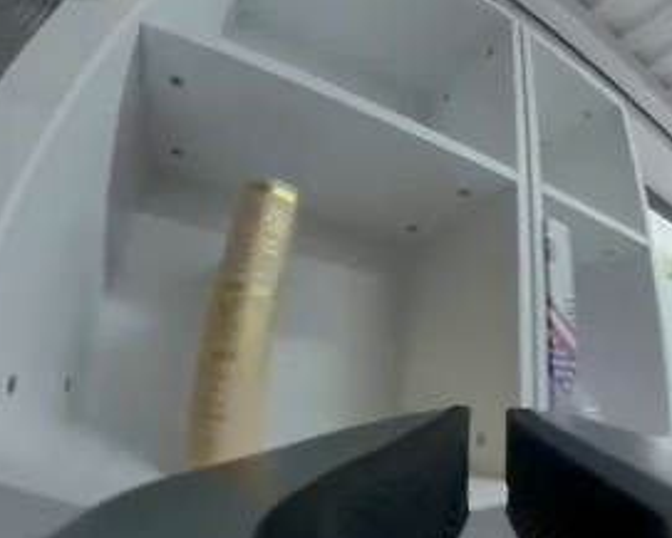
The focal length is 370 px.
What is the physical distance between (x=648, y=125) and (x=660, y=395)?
1.69m

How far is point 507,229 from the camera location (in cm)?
36.1

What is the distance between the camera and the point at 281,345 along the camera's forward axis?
1.591 ft

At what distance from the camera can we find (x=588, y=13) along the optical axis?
3.663 ft

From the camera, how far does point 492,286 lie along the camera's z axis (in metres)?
0.37

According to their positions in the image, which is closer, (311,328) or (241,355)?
(241,355)

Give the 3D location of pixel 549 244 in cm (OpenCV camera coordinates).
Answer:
(21.8, -2.3, 34.4)

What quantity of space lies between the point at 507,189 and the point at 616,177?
0.33 m

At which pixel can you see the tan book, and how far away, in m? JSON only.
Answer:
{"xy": [241, 316], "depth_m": 0.270}

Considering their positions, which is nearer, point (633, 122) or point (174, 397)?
point (174, 397)

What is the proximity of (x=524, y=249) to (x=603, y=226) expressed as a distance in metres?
0.18

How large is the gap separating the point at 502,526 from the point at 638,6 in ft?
6.26

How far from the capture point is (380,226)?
52.6 cm

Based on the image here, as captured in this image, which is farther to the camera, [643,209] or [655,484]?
[643,209]

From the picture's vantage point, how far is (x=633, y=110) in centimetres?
128.3

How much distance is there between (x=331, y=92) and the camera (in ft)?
1.03

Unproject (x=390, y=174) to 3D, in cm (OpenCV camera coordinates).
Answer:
(5.6, -10.3, 40.3)

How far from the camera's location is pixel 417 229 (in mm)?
514
